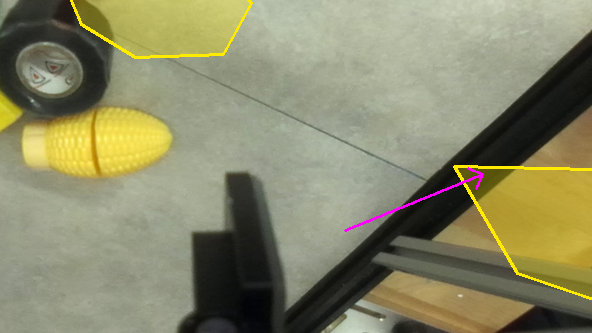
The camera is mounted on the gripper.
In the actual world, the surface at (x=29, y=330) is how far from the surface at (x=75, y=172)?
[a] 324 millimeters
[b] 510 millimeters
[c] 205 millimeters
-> c
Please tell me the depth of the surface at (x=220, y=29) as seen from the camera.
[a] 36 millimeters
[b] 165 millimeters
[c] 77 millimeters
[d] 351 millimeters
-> d
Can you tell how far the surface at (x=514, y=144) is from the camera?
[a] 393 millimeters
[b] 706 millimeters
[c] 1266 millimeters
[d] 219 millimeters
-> a
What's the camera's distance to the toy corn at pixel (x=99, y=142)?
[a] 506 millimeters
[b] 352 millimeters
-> b
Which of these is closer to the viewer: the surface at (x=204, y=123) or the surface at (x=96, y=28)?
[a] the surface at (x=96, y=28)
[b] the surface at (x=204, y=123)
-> a
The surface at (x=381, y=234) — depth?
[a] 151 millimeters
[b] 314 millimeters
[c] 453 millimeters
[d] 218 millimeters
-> c
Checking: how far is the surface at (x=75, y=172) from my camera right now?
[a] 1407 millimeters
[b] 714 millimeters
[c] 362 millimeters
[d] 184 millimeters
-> c
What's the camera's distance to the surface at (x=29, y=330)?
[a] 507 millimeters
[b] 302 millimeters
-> a
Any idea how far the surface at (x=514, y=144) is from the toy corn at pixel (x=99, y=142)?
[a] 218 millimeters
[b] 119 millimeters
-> a
